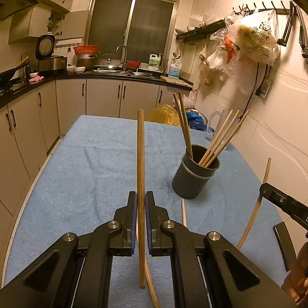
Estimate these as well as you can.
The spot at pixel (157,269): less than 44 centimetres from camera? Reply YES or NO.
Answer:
YES.
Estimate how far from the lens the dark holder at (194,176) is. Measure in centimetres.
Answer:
28.2 centimetres.
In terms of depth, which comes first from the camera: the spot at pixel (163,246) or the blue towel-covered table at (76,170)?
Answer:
The spot at pixel (163,246).
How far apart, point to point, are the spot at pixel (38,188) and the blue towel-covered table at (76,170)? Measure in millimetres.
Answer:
103 millimetres.
